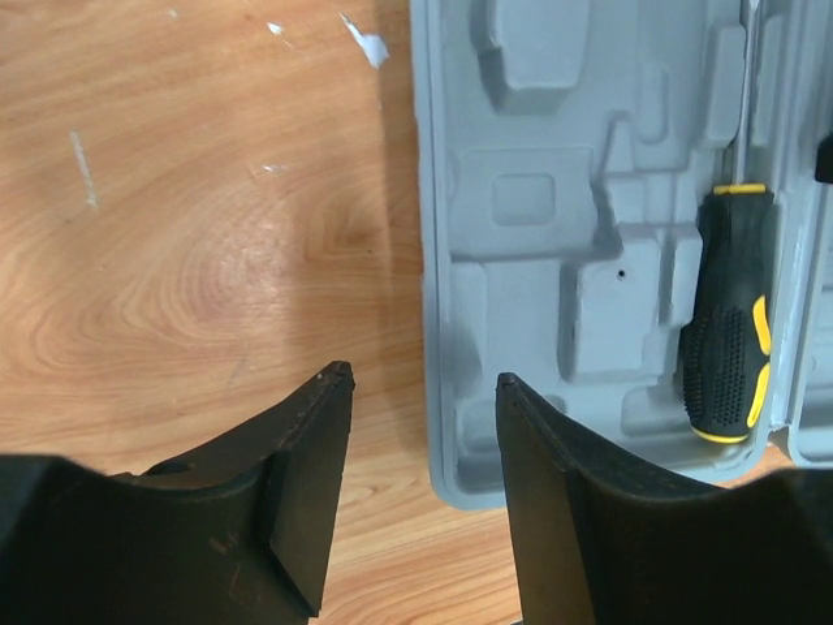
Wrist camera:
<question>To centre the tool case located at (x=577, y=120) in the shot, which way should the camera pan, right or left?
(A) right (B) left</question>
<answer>A</answer>
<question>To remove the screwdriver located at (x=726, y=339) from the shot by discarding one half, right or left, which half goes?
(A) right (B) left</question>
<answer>A</answer>
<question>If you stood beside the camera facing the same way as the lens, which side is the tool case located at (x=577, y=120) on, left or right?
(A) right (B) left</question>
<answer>A</answer>
